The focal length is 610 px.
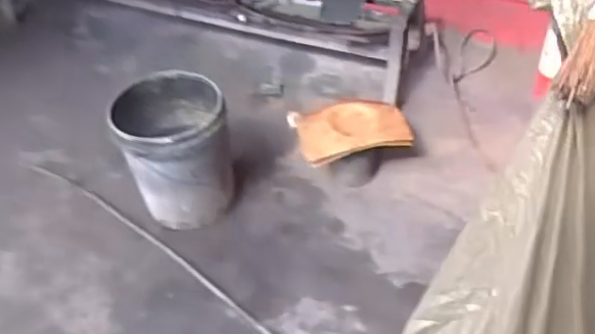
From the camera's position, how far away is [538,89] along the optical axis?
196.4cm

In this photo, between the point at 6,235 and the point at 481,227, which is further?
the point at 6,235

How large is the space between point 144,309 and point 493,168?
1102 mm

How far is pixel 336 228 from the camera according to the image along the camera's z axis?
67.55 inches

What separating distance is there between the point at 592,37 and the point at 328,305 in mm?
1119

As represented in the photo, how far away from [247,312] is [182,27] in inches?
50.01

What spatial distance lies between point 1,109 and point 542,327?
2061 millimetres

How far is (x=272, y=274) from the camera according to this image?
1.620 meters

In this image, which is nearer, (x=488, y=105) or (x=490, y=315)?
(x=490, y=315)

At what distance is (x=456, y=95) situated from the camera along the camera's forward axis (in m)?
2.047

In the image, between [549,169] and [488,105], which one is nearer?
[549,169]

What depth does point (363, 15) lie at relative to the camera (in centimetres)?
194.6

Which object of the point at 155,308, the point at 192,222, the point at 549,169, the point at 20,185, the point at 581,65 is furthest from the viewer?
the point at 20,185

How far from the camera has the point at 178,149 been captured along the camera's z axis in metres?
1.560

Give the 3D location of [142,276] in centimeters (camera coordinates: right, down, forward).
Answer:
(-40.4, 29.1, 165.2)

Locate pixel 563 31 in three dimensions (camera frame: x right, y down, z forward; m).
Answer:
(0.280, -0.143, 0.618)

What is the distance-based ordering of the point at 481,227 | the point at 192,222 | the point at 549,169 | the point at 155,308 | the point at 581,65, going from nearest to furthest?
the point at 581,65 < the point at 549,169 < the point at 481,227 < the point at 155,308 < the point at 192,222

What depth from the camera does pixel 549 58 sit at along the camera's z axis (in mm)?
1947

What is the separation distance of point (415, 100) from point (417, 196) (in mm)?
388

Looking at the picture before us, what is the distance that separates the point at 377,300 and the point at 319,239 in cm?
24.2

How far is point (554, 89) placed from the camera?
59.4 centimetres

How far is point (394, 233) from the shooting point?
1.710 meters

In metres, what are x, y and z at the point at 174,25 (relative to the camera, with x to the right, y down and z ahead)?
(-0.459, -0.537, 2.400)
